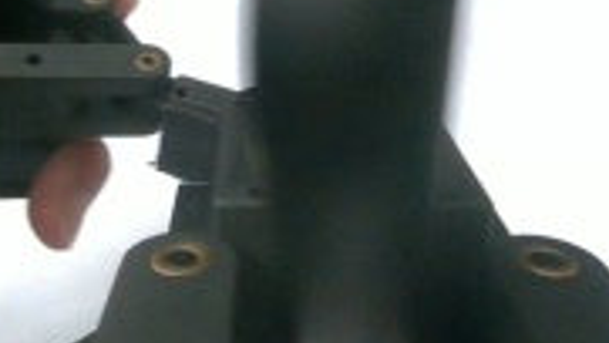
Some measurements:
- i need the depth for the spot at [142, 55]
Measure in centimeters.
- The distance between the lens and the spot at [142, 55] is 14.6 cm.
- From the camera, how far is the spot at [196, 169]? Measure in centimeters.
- The spot at [196, 169] is at a depth of 15.3 cm.
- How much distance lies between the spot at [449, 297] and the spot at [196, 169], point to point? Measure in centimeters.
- The spot at [449, 297] and the spot at [196, 169] sit about 8.4 cm from each other.
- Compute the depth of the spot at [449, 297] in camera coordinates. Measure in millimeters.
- The depth of the spot at [449, 297] is 80 mm.
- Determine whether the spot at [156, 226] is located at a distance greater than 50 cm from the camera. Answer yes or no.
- no
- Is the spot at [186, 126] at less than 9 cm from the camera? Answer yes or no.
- no
